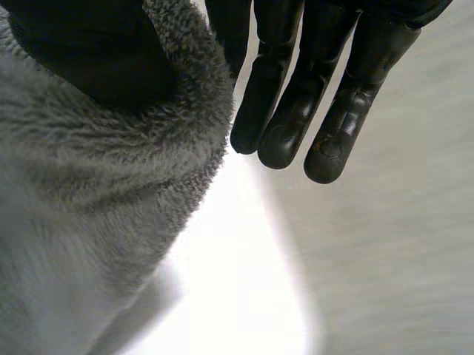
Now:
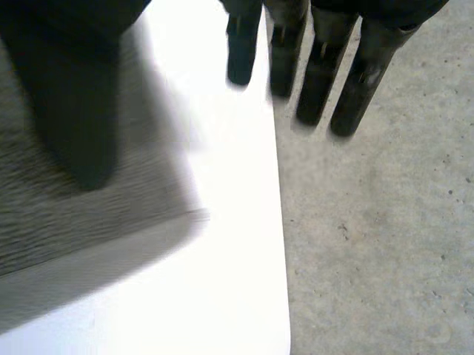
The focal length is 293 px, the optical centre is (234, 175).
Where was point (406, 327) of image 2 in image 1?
[402, 292]
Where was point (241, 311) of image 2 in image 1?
[262, 311]
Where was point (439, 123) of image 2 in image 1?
[379, 126]
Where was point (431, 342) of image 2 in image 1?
[424, 300]
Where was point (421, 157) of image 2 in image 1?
[374, 155]
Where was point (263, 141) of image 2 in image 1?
[248, 175]
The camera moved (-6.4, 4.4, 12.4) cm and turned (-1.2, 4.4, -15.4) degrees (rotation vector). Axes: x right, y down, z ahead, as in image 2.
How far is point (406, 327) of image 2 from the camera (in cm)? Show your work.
Match in image 1: (402, 292)
Lens distortion: small
With the camera's turn undone = (402, 292) rotated by (1.2, -4.4, 15.4) degrees = (338, 317)
Shift in x = 338 − 406 = -68 px
Pixels from centre = 338 − 234 = 104 px
Depth = (focal length × move right − pixels from centre × move ahead) / shift = (293 × (-6.4) − 104 × 12.4) / (-68) = (-1875.2 − 1289.6) / (-68) = -3164.8 / (-68) = 46.5 cm
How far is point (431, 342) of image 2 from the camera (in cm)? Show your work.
Match in image 1: (424, 300)
Lens distortion: small
With the camera's turn undone = (424, 300) rotated by (1.2, -4.4, 15.4) degrees = (356, 329)
Shift in x = 356 − 431 = -75 px
Pixels from centre = 356 − 234 = 122 px
Depth = (focal length × move right − pixels from centre × move ahead) / shift = (293 × (-6.4) − 122 × 12.4) / (-75) = (-1875.2 − 1512.8) / (-75) = -3388 / (-75) = 45.2 cm
